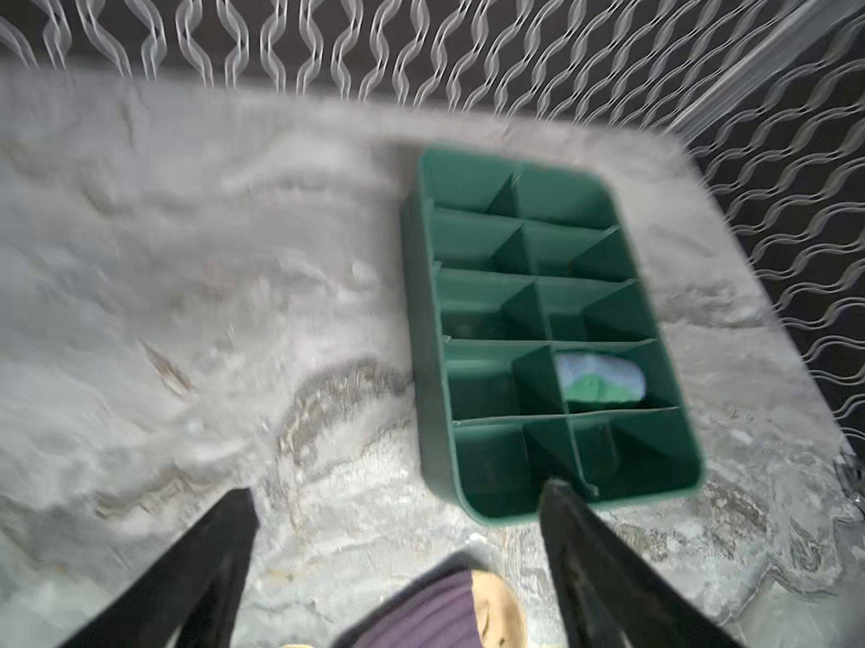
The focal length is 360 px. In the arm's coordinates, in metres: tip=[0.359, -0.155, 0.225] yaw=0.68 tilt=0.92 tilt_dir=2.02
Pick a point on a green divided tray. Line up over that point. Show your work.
Green divided tray: at (523, 282)
Going straight down, the gripper lands at: (315, 492)
Error right in the picture ≈ 0.178 m
Error up in the picture ≈ 0.172 m
Picture right, in the arm's axes = (cos(yaw), sin(yaw)) = (cos(0.68), sin(0.68)) = (0.778, 0.629)
Picture up, in the arm's axes = (-sin(yaw), cos(yaw)) = (-0.629, 0.778)
Move = error right · picture right + error up · picture up = 0.178 · (0.778, 0.629) + 0.172 · (-0.629, 0.778) = (0.030, 0.246) m
New position = tip + move = (0.359, -0.155) + (0.030, 0.246) = (0.389, 0.091) m
Length of the move = √(0.030² + 0.246²) = 0.248 m
Lined up to begin with (within 0.02 m)? 0.248 ≥ 0.02, so no
